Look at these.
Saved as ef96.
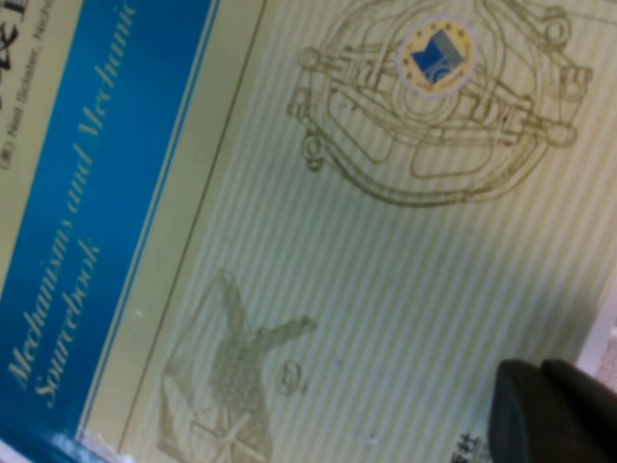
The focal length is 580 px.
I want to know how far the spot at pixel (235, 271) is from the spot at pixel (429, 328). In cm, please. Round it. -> 5cm.
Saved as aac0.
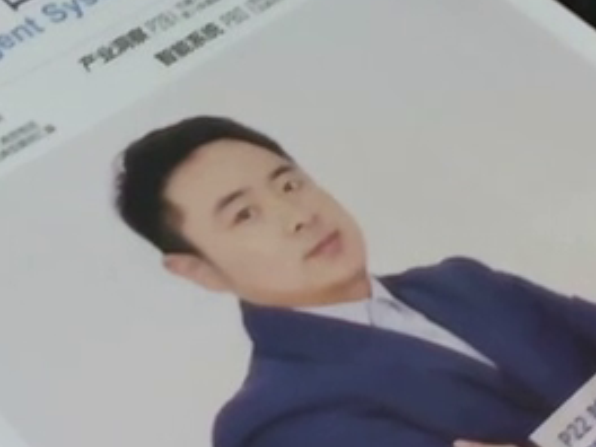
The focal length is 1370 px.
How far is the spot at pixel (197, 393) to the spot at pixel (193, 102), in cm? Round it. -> 9cm.
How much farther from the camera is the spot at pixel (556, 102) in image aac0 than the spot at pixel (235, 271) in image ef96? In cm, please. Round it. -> 24cm.
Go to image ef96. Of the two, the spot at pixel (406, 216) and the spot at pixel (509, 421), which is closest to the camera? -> The spot at pixel (509, 421).
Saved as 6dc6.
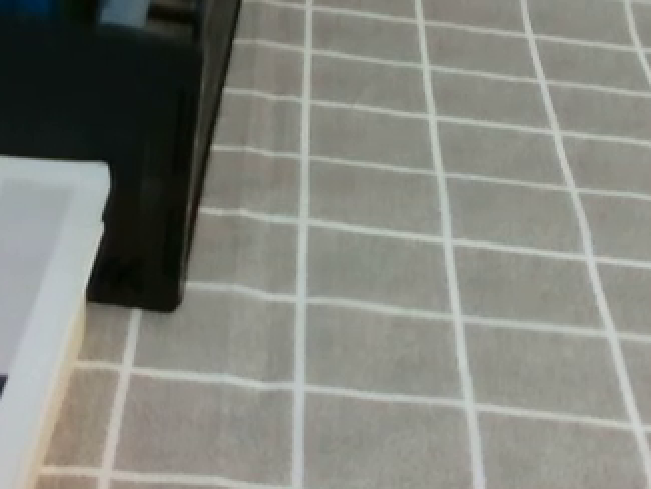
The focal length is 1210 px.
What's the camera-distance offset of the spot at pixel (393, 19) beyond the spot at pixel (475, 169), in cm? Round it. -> 8cm.
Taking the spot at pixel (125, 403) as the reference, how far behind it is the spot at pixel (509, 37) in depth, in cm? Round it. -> 20cm.
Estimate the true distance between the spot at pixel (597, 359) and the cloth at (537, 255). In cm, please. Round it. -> 5cm.
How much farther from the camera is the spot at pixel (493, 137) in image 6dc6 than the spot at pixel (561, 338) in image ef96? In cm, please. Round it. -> 35cm.
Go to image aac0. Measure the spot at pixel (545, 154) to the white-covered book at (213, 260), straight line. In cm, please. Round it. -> 10cm.
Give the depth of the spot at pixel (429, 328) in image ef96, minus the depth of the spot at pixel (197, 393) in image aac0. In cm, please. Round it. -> -18cm.
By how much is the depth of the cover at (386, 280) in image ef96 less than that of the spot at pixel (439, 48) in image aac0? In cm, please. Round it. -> 26cm.
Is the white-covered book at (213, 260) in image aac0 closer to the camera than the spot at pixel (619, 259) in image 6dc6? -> Yes.
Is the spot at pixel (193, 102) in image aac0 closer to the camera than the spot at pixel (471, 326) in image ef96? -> No.
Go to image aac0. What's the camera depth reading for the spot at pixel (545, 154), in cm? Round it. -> 37cm.
